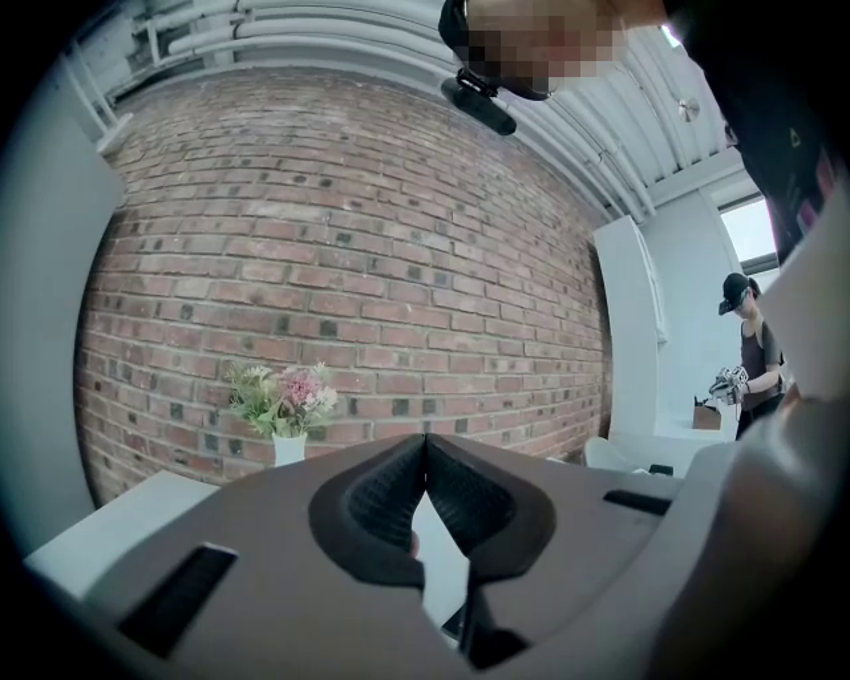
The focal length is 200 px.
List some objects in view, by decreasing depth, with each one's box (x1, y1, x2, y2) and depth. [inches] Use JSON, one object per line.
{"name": "pink flower bouquet", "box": [227, 364, 339, 438], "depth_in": 10.9}
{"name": "white vase", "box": [272, 434, 307, 468], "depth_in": 10.6}

